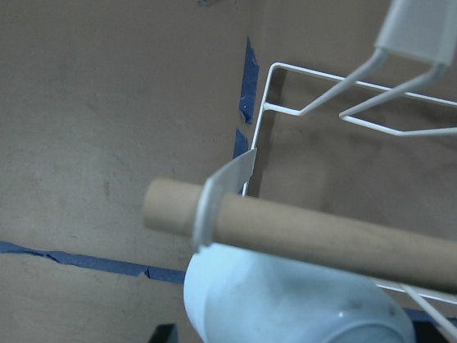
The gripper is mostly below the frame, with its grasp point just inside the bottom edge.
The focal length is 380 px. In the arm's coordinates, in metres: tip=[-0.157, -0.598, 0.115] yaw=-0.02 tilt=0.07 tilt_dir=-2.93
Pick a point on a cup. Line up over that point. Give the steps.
Cup: at (287, 325)
Spot straight below the gripper: (291, 257)
Error right in the image ≈ -0.001 m
Error up in the image ≈ 0.020 m, after correcting for the viewing angle (in raw pixels, the point is below the landing spot)
Image right, in the arm's axes = (cos(yaw), sin(yaw)) = (cos(-0.02), sin(-0.02)) = (1.000, -0.020)
Image up, in the arm's axes = (-sin(yaw), cos(yaw)) = (0.020, 1.000)
Move = error right × image right + error up × image up = -0.001 × (1.000, -0.020) + 0.020 × (0.020, 1.000) = (-0.001, 0.020) m
Goal = tip + move = (-0.157, -0.598) + (-0.001, 0.020) = (-0.158, -0.578) m
Length of the move = √((-0.001)² + 0.020²) = 0.02002 m
Already lined up (within 0.02 m)? 0.02002 ≥ 0.02, so no
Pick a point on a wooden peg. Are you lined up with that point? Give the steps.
Wooden peg: at (368, 243)
Spot straight below the gripper: (291, 257)
Error right in the image ≈ 0.019 m
Error up in the image ≈ 0.054 m
Image right, in the arm's axes = (cos(yaw), sin(yaw)) = (cos(-0.02), sin(-0.02)) = (1.000, -0.020)
Image up, in the arm's axes = (-sin(yaw), cos(yaw)) = (0.020, 1.000)
Move = error right × image right + error up × image up = 0.019 × (1.000, -0.020) + 0.054 × (0.020, 1.000) = (0.020, 0.054) m
Goal = tip + move = (-0.157, -0.598) + (0.020, 0.054) = (-0.137, -0.544) m
Length of the move = √(0.020² + 0.054²) = 0.058 m
Lined up (within 0.02 m)? 0.058 ≥ 0.02, so no
